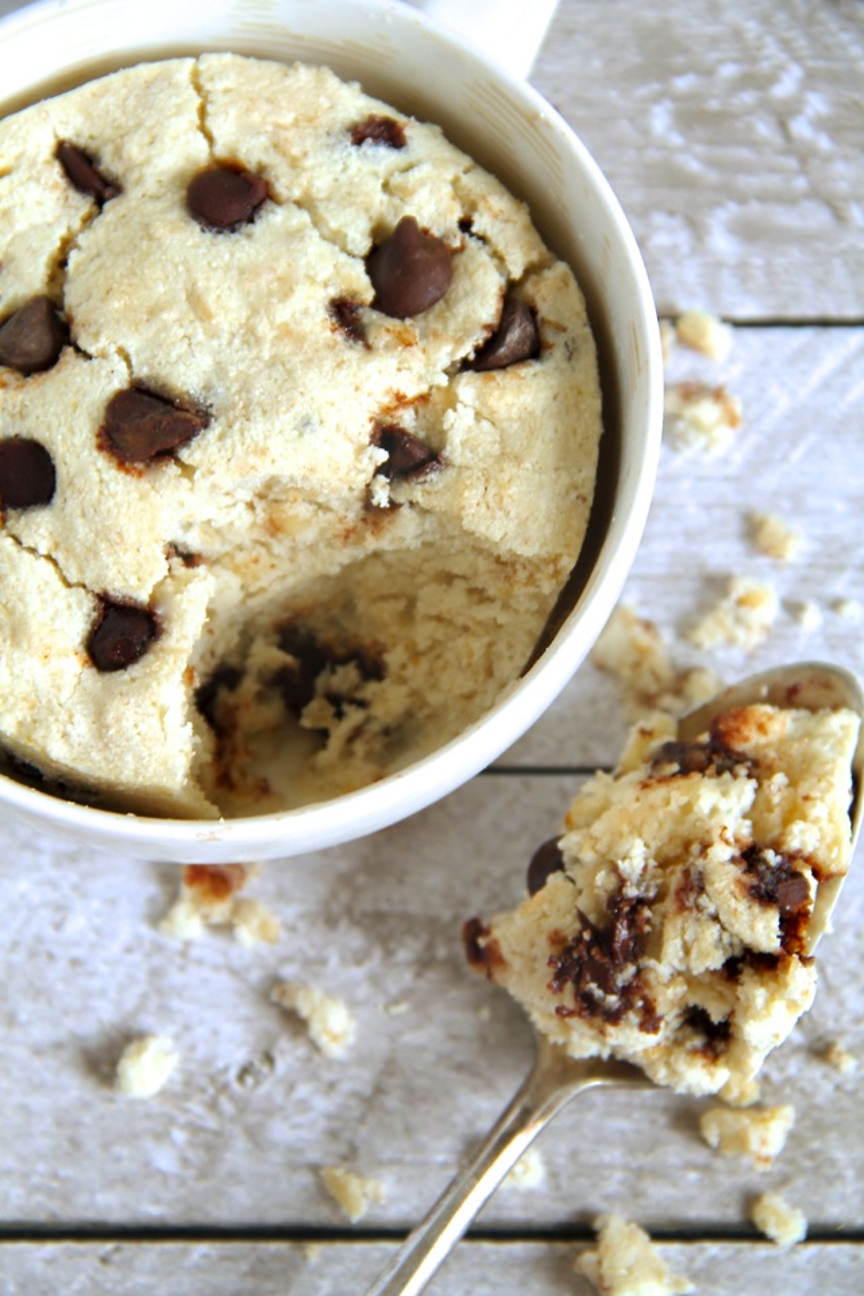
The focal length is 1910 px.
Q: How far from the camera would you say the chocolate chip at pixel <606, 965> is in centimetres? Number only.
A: 21.3
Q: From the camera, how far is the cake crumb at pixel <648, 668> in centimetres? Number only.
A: 24.1
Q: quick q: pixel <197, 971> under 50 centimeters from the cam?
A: yes
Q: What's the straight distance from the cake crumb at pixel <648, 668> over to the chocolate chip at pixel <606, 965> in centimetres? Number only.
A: 4.3
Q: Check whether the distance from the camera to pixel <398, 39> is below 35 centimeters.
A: yes
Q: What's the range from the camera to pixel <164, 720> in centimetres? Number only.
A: 19.2
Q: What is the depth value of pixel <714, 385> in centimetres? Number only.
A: 24.7
